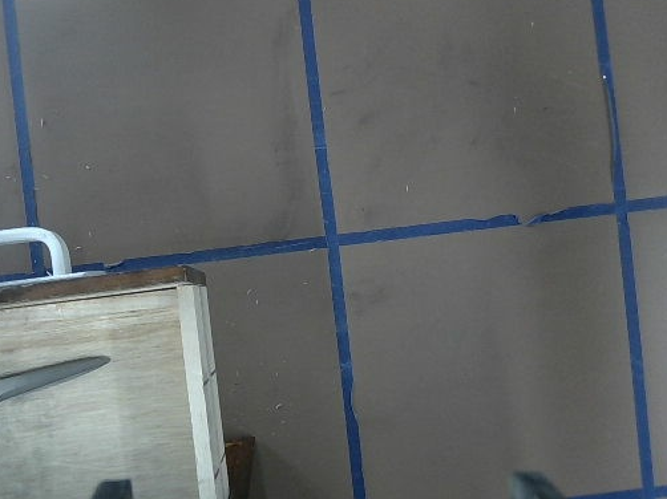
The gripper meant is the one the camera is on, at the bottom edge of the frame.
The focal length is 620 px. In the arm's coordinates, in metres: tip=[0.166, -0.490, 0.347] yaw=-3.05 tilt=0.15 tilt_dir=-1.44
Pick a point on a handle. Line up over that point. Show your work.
Handle: at (24, 234)
Spot straight below the gripper: (293, 357)
Offset right in the picture ≈ -0.156 m
Offset up in the picture ≈ 0.090 m
Picture right, in the arm's axes = (cos(yaw), sin(yaw)) = (cos(-3.05), sin(-3.05)) = (-0.996, -0.091)
Picture up, in the arm's axes = (-sin(yaw), cos(yaw)) = (0.091, -0.996)
Move = offset right · picture right + offset up · picture up = -0.156 · (-0.996, -0.091) + 0.090 · (0.091, -0.996) = (0.164, -0.075) m
New position = tip + move = (0.166, -0.490) + (0.164, -0.075) = (0.330, -0.565) m
Length of the move = √(0.164² + (-0.075)²) = 0.180 m
Lined up before the move (within 0.02 m)? 0.180 ≥ 0.02, so no
